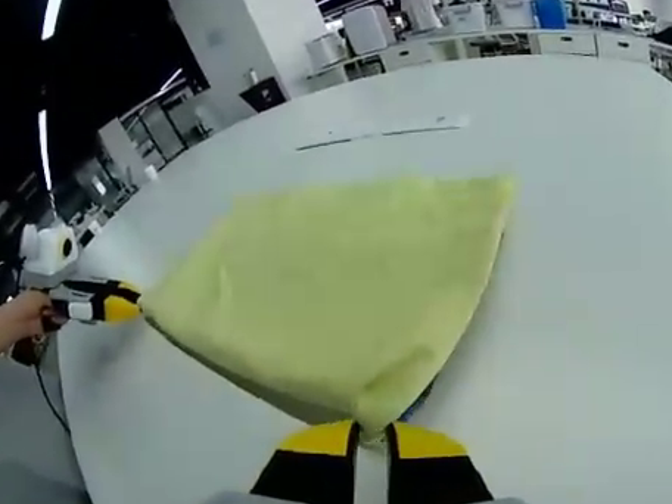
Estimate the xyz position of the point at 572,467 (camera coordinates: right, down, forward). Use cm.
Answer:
(9.5, 8.7, 7.5)

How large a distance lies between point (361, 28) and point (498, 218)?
2390mm

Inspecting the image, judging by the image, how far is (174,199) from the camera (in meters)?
0.734

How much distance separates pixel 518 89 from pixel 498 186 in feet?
1.146

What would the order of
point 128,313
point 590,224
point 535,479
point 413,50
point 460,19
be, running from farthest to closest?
point 413,50, point 460,19, point 128,313, point 590,224, point 535,479

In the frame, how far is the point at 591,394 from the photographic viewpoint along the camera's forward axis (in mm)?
93

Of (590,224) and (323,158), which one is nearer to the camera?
(590,224)

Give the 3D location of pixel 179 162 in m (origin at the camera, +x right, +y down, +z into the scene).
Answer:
(-0.806, -0.464, 1.397)

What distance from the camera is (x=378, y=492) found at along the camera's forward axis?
105 mm

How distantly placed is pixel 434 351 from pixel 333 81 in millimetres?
3164

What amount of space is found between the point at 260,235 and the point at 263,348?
6.13 inches

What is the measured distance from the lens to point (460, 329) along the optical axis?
0.143 metres

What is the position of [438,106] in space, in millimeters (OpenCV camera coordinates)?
(160, -241, 448)

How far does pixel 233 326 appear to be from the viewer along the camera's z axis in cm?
22.9

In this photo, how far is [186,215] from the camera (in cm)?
55.3

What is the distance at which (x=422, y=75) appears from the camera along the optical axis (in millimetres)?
703

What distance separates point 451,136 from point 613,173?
0.199 m

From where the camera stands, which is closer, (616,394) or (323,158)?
(616,394)

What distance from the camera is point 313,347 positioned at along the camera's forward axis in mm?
179

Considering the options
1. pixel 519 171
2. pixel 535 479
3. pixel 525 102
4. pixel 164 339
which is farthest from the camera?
pixel 525 102

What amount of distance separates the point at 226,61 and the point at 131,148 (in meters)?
3.739

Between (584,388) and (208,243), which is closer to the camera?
(584,388)

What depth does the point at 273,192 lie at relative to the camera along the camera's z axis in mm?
414
